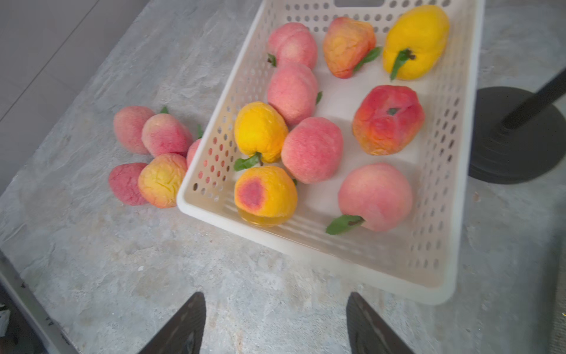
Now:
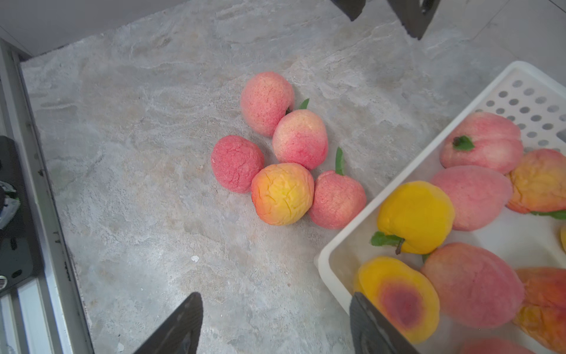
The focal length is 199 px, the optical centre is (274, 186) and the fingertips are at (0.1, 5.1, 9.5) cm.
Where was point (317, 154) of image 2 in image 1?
[174, 138]
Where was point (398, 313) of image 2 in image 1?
[251, 200]
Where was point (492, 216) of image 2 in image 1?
[302, 94]
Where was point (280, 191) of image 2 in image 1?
[150, 178]
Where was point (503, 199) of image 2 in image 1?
[296, 78]
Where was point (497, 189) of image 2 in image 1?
[288, 74]
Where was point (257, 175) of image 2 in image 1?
[138, 179]
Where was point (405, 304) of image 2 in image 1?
[252, 191]
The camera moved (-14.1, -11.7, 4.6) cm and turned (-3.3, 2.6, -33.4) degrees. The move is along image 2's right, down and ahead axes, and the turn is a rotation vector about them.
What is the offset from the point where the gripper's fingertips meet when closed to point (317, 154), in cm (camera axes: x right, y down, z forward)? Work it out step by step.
Match in image 1: (174, 138)
Lens distortion: small
Corrected for the turn = (174, 138) rotated by (3.3, -2.6, 33.4) degrees = (209, 73)
Disparity in x = 209 - 317 = -108 px
Pixels from centre = 209 - 274 = -65 px
Depth = (focal length * move right - pixels from centre * move ahead) / disparity = (199 * (-14.1) - (-65) * 4.6) / (-108) = (-2805.9 - (-299)) / (-108) = -2506.9 / (-108) = 23.2 cm
Right of the camera ~ 5.0 cm
Down from the camera ~ -3.5 cm
Offset = (right, down, depth) - fingertips = (5.0, -3.5, 23.2) - (0.1, 5.1, 9.5) = (4.9, -8.6, 13.7) cm
Would closing now pinch that exact spot? no
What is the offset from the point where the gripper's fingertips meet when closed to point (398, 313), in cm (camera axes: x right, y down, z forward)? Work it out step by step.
Match in image 1: (251, 200)
Lens distortion: small
Corrected for the turn = (251, 200) rotated by (3.3, -2.6, 33.4) degrees = (242, 172)
Disparity in x = 242 - 398 = -156 px
Pixels from centre = 242 - 274 = -32 px
Depth = (focal length * move right - pixels from centre * move ahead) / disparity = (199 * (-14.1) - (-32) * 4.6) / (-156) = (-2805.9 - (-147.2)) / (-156) = -2658.7 / (-156) = 17.0 cm
Right of the camera ~ 10.6 cm
Down from the camera ~ 10.1 cm
Offset = (right, down, depth) - fingertips = (10.6, 10.1, 17.0) - (0.1, 5.1, 9.5) = (10.5, 5.0, 7.5) cm
Would closing now pinch that exact spot? no
